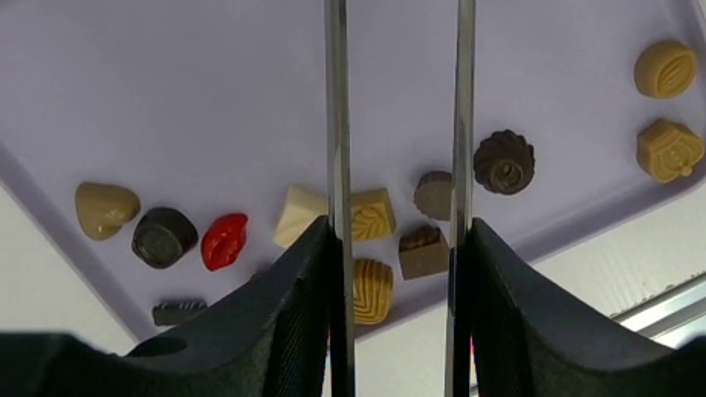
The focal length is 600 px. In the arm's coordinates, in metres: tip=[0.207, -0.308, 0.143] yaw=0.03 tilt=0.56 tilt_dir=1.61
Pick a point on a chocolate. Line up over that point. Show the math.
Chocolate: at (505, 161)
Going straight down, the gripper lands at: (404, 115)
Offset right in the image ~ 0.044 m
Offset up in the image ~ -0.016 m
Image right, in the arm's axes = (cos(yaw), sin(yaw)) = (cos(0.03), sin(0.03)) = (1.000, 0.030)
Image up, in the arm's axes = (-sin(yaw), cos(yaw)) = (-0.030, 1.000)
Move = offset right * image right + offset up * image up = 0.044 * (1.000, 0.030) + (-0.016) * (-0.030, 1.000) = (0.044, -0.015) m
Goal = tip + move = (0.207, -0.308) + (0.044, -0.015) = (0.251, -0.323) m
Distance to move = sqrt(0.044**2 + (-0.015)**2) = 0.046 m
Lined up to begin with (within 0.02 m)? 0.046 >= 0.02, so no
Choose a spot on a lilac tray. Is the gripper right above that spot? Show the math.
Lilac tray: at (147, 60)
Going straight down, the gripper lands at: (404, 115)
Offset right in the image ~ -0.112 m
Offset up in the image ~ 0.025 m
Image right, in the arm's axes = (cos(yaw), sin(yaw)) = (cos(0.03), sin(0.03)) = (1.000, 0.030)
Image up, in the arm's axes = (-sin(yaw), cos(yaw)) = (-0.030, 1.000)
Move = offset right * image right + offset up * image up = -0.112 * (1.000, 0.030) + 0.025 * (-0.030, 1.000) = (-0.113, 0.022) m
Goal = tip + move = (0.207, -0.308) + (-0.113, 0.022) = (0.094, -0.286) m
Distance to move = sqrt((-0.113)**2 + 0.022**2) = 0.115 m
Lined up (within 0.02 m)? 0.115 >= 0.02, so no
